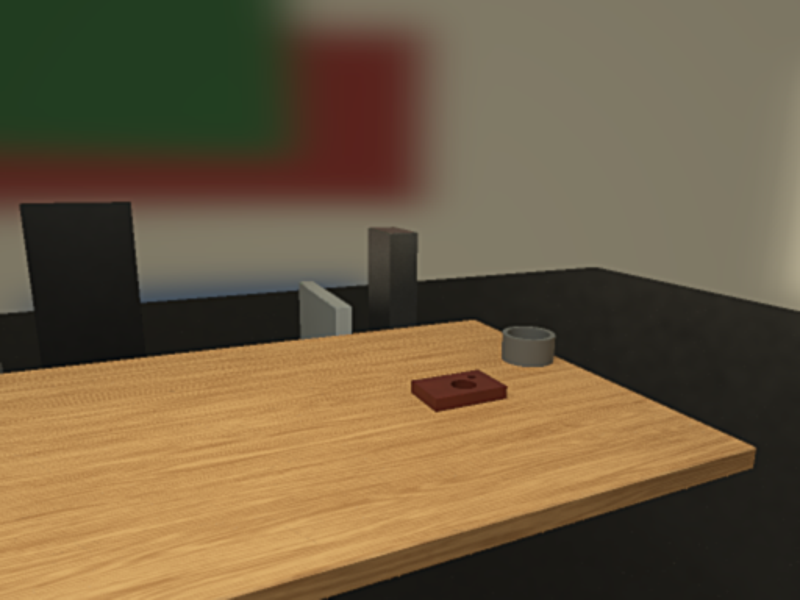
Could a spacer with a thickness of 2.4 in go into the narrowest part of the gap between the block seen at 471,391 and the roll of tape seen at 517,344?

yes

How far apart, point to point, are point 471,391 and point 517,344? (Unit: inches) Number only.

7.8

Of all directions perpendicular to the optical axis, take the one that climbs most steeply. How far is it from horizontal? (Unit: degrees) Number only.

77

